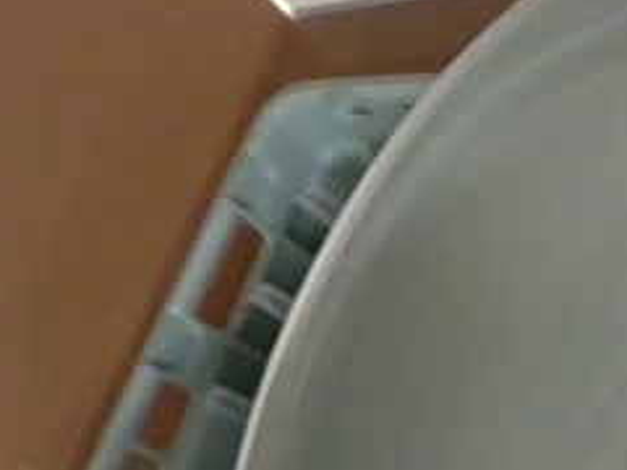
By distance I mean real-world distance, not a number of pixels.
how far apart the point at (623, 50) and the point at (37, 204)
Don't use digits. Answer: fifty-one centimetres
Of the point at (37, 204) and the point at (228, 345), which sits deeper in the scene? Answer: the point at (37, 204)
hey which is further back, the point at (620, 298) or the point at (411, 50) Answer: the point at (411, 50)
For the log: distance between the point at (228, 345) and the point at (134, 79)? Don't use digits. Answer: twenty-five centimetres
